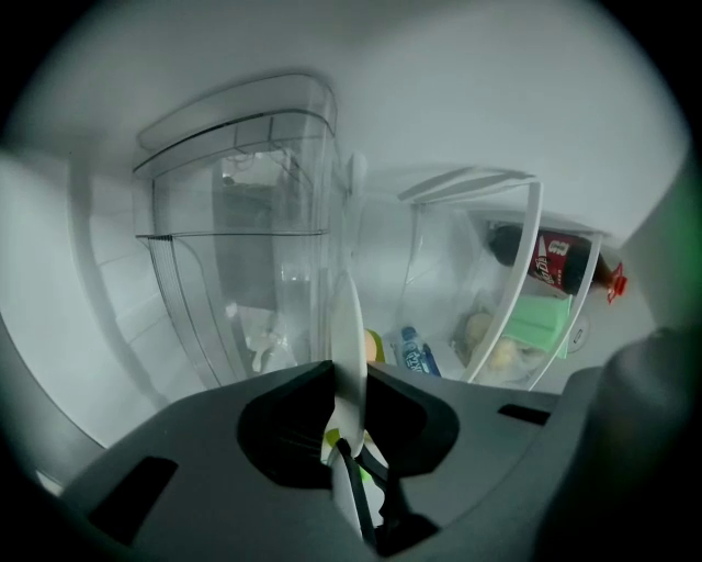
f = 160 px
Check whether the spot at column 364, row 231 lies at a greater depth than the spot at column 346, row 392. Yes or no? Yes
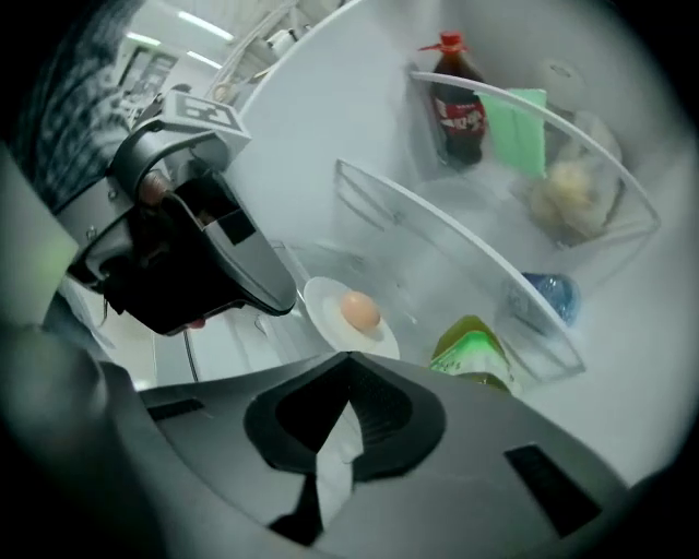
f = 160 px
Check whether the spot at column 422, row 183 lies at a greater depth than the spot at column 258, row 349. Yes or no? Yes
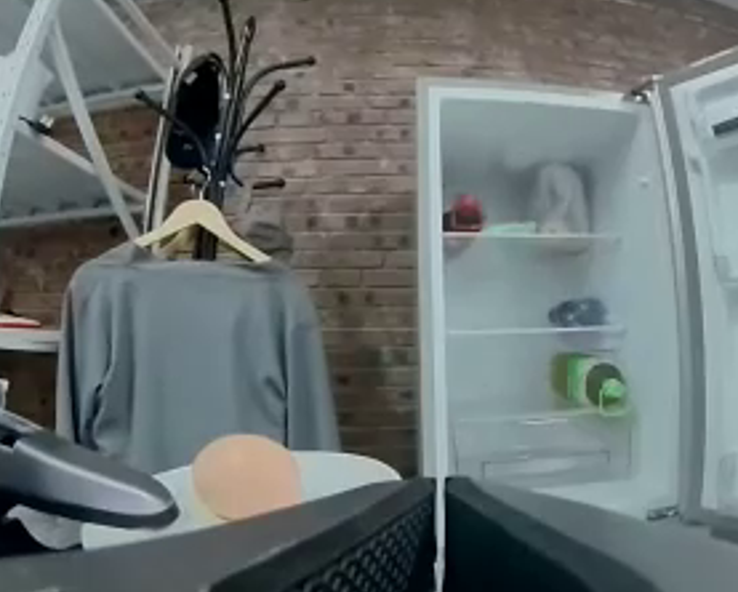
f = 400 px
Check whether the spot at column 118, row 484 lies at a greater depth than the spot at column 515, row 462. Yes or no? No
